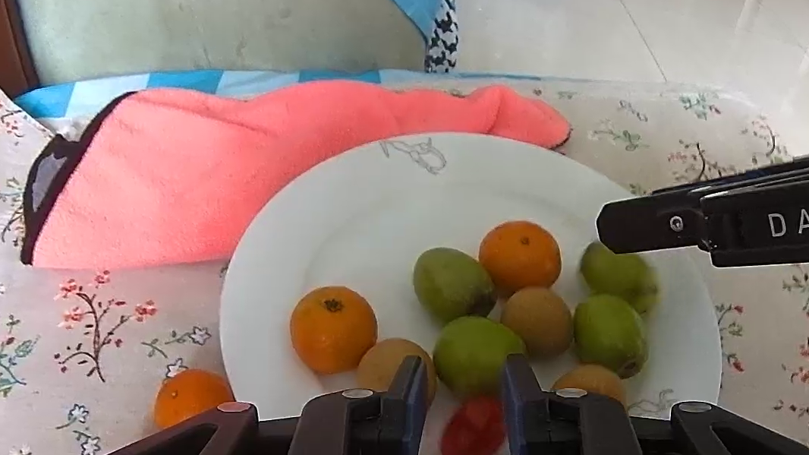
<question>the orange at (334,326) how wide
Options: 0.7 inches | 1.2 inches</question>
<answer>1.2 inches</answer>
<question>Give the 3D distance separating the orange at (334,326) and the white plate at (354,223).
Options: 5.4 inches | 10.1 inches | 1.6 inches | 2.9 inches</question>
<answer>2.9 inches</answer>
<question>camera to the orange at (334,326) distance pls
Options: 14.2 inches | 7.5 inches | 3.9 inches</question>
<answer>7.5 inches</answer>
